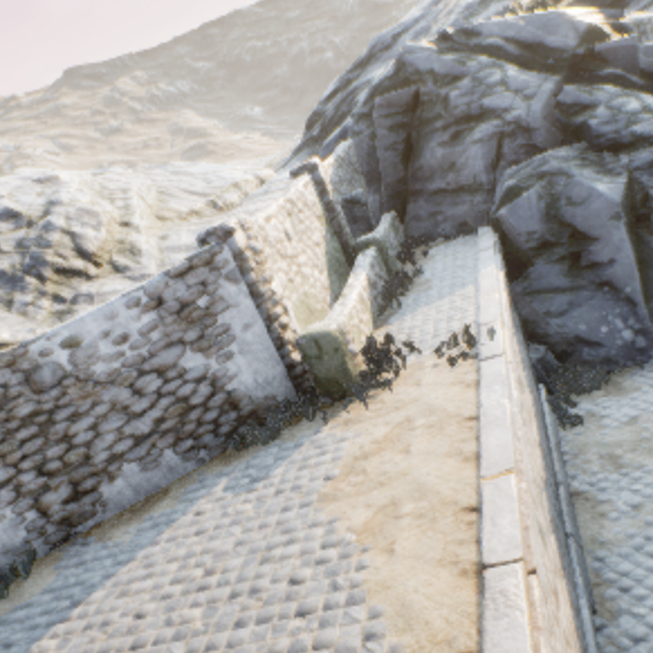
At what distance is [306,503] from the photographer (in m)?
8.78

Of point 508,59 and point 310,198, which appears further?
point 508,59

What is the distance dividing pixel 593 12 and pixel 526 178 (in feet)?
19.1

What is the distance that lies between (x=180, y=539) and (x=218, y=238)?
4549 mm

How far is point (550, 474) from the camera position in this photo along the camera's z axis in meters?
11.5

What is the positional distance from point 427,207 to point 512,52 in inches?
168

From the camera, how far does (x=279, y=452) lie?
10575 millimetres

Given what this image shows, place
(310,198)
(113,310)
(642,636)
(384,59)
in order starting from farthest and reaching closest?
(384,59) → (310,198) → (113,310) → (642,636)

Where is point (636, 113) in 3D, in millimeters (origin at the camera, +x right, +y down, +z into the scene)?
(7004, -4764, 16792)

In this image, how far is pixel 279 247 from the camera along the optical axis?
13127 mm

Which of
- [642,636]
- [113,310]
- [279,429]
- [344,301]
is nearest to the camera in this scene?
[642,636]

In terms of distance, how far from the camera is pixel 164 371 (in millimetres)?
10990

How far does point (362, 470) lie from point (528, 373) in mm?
5899

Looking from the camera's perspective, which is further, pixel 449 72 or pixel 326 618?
pixel 449 72

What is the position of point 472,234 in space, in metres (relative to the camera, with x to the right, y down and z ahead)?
(3.61, -2.22, 18.10)

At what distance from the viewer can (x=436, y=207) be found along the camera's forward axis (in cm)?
1941

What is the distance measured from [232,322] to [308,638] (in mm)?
5845

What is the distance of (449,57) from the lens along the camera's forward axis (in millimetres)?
19133

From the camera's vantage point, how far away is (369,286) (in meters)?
14.9

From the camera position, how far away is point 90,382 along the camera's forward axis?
34.8ft

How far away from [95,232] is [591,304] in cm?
1205

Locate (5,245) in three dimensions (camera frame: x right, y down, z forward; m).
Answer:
(-8.07, -1.97, 18.20)

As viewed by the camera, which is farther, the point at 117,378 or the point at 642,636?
the point at 117,378
